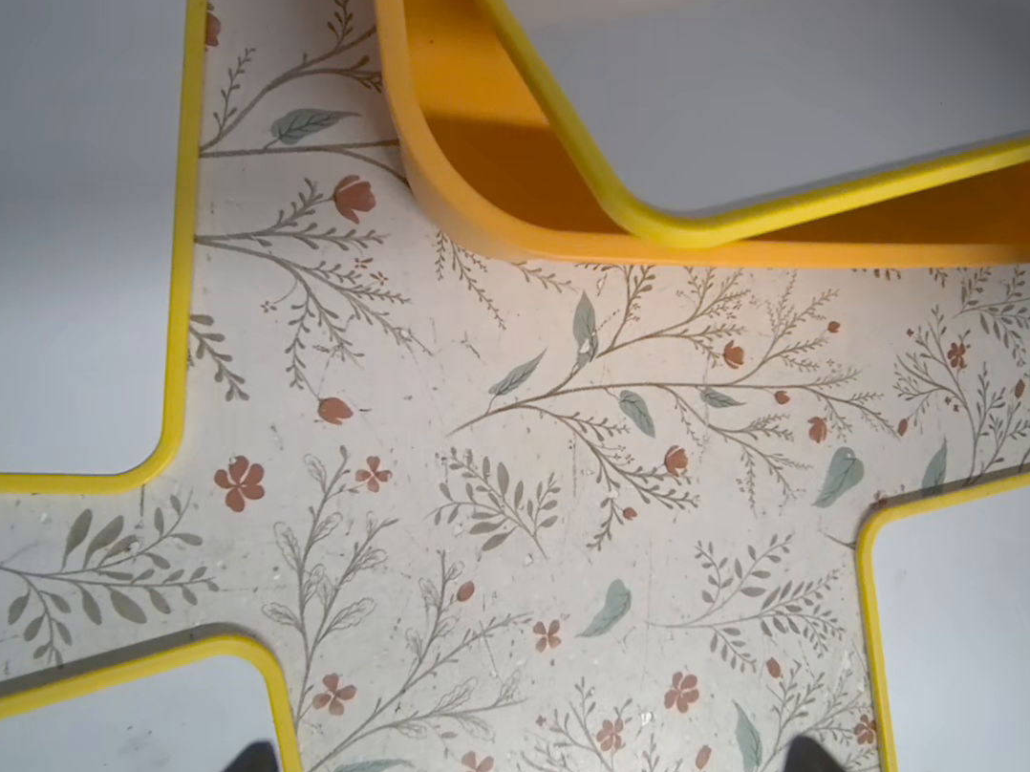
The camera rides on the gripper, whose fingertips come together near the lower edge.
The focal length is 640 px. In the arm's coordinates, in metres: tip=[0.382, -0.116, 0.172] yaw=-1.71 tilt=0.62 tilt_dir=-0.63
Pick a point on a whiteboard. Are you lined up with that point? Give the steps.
Whiteboard: pixel (1007, 577)
Where the gripper would land, going straight down: (396, 580)
Offset right in the image: about 0.317 m
Offset up in the image: about -0.017 m
Image right, in the arm's axes = (cos(yaw), sin(yaw)) = (cos(-1.71), sin(-1.71)) = (-0.139, -0.990)
Image up, in the arm's axes = (-sin(yaw), cos(yaw)) = (0.990, -0.139)
Move = offset right * image right + offset up * image up = 0.317 * (-0.139, -0.990) + (-0.017) * (0.990, -0.139) = (-0.061, -0.311) m
New position = tip + move = (0.382, -0.116) + (-0.061, -0.311) = (0.321, -0.427) m
Distance to move = sqrt((-0.061)^2 + (-0.311)^2) = 0.317 m
Lined up (within 0.02 m)? 0.317 >= 0.02, so no
